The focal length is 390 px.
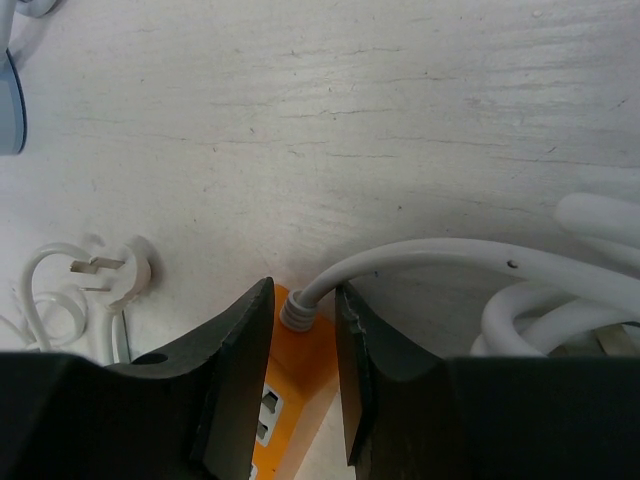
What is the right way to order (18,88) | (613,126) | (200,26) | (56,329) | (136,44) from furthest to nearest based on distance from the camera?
(56,329)
(18,88)
(136,44)
(200,26)
(613,126)

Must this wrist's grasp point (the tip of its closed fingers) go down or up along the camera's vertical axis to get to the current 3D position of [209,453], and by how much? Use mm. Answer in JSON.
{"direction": "down", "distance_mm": 20}

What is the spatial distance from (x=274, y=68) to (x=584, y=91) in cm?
9.5

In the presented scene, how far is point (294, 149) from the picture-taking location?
144mm

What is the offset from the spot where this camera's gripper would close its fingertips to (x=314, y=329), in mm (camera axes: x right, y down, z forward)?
(4, 15, 0)

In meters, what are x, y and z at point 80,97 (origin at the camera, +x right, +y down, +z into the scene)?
(-0.138, -0.085, 0.223)

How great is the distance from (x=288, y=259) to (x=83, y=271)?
0.400 ft

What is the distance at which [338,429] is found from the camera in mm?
176

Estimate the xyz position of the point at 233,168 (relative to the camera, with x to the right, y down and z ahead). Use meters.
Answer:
(-0.037, -0.033, 0.166)

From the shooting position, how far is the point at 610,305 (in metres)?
0.090

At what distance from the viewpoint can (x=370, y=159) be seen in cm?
12.7

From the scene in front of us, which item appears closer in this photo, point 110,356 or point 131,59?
point 131,59

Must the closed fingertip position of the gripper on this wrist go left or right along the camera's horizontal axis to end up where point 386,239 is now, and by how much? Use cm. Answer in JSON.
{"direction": "right", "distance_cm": 2.9}

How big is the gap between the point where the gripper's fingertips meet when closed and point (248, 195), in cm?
4.8

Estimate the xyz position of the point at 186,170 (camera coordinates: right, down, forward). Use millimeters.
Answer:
(-63, -36, 185)

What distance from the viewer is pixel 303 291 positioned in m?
0.149

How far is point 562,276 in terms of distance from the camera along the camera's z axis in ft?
0.306

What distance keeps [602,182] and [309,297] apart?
0.095 metres

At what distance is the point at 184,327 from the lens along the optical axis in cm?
22.9

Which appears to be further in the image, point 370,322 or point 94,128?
point 94,128

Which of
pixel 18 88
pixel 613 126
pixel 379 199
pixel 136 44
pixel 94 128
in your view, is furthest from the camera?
pixel 18 88

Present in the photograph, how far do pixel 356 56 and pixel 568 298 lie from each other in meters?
0.091

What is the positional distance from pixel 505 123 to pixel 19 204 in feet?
1.271

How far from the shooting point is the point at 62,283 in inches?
12.94

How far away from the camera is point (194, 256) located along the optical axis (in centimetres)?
20.2

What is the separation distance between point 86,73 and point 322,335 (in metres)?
0.192
